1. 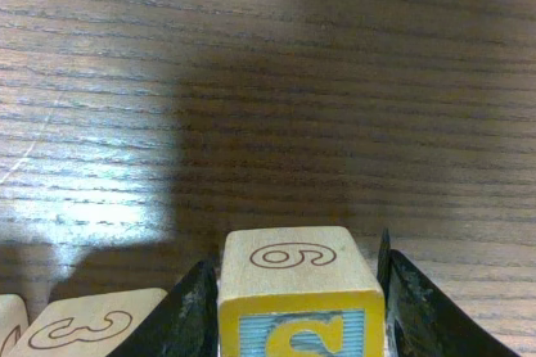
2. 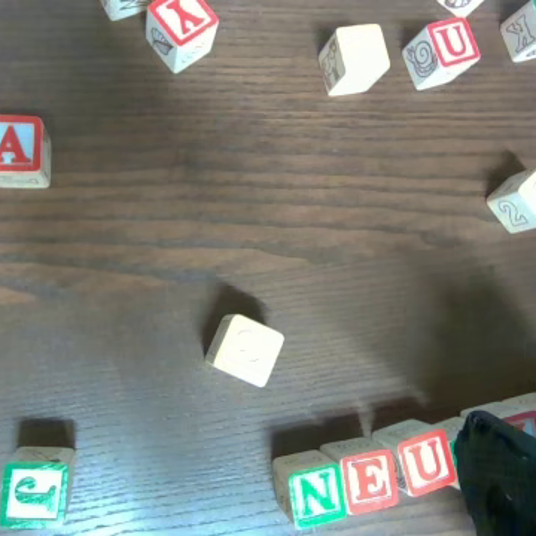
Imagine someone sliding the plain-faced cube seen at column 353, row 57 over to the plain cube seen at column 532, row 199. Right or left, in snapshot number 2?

right

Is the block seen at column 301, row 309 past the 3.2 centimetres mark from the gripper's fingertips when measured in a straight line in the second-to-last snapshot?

Nope

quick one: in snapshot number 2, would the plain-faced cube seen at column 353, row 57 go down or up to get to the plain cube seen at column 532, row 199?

down

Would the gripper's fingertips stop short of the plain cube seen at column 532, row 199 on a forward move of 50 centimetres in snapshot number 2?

Nope

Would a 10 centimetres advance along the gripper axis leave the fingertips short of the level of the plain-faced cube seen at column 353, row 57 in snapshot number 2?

Yep

